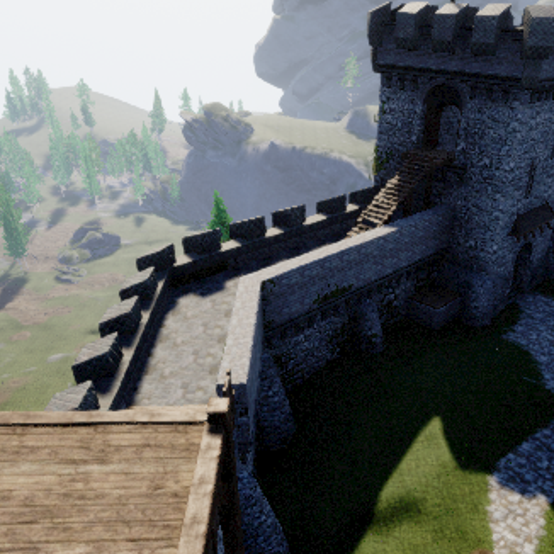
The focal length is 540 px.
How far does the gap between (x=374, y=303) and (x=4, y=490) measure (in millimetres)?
27238

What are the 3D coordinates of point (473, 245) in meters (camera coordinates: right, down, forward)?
(12.72, -1.90, 34.91)

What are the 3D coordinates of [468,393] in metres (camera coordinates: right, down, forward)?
(10.22, 6.18, 27.51)

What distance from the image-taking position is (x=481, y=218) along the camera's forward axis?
112 feet

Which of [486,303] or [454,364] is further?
[486,303]

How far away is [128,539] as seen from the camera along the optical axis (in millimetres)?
5365

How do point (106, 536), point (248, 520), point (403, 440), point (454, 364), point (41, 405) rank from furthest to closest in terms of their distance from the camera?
point (41, 405), point (454, 364), point (403, 440), point (248, 520), point (106, 536)

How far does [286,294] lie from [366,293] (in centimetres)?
733

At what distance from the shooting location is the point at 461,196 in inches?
1369

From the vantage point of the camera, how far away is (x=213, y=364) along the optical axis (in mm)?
20469

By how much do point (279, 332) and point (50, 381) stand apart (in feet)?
164

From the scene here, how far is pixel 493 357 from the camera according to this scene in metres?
30.6

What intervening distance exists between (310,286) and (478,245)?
13600 mm

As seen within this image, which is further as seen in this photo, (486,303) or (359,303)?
(486,303)

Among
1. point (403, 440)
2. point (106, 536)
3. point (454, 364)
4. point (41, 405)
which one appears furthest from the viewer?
point (41, 405)

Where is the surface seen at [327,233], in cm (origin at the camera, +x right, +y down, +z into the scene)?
(313, -237, 3346)

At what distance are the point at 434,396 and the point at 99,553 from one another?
24.8 metres

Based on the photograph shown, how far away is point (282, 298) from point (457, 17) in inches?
727

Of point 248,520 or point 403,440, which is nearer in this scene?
point 248,520

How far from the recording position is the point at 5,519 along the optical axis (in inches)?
224

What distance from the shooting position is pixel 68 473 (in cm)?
632

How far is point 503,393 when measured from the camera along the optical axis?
27305 mm

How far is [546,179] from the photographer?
119 feet
